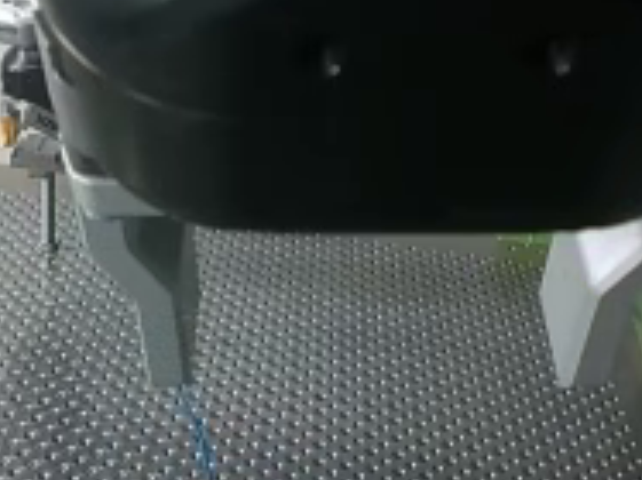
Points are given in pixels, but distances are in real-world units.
<question>How distant is pixel (29, 447) from pixel (262, 70)?</question>
<answer>around 69 centimetres</answer>
<question>Taking 14 centimetres as the threshold, is pixel (262, 70) beyond it from the camera?</question>
<answer>nope</answer>
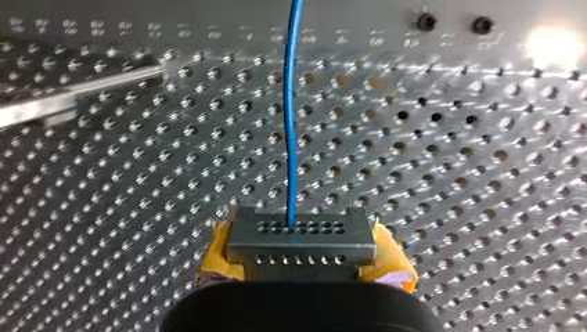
<question>How distant is the small grey connector block seen at (298, 234) from pixel (391, 172)?</question>
<answer>around 17 centimetres</answer>
<question>Taking 50 centimetres as the threshold, is the perforated metal worktop seen at (450, 208) beyond it from the camera?</question>
<answer>nope</answer>
